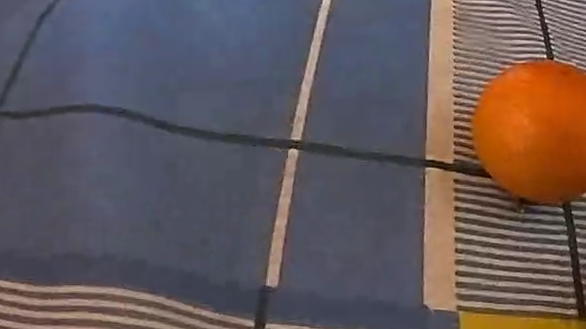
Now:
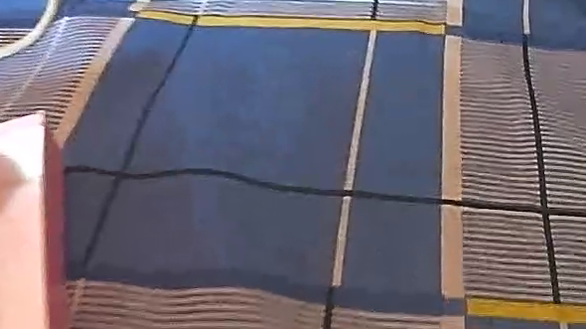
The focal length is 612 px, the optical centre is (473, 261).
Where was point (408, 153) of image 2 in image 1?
[381, 93]
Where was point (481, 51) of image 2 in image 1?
out of view
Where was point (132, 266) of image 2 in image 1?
out of view
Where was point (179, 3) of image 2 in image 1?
out of view
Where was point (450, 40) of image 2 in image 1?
out of view
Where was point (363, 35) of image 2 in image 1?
out of view
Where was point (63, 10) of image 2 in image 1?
out of view
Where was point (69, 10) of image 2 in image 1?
out of view
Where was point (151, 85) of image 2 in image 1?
out of view
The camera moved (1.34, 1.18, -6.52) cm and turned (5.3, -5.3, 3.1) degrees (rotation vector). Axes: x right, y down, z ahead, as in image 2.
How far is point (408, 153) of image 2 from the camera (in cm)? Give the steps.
In image 1: (381, 93)
Lens distortion: too large to triangulate
Estimated depth ~ 24.5 cm
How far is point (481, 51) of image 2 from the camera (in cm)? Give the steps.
In image 1: out of view, so can't triangulate
Estimated depth ~ 28.8 cm
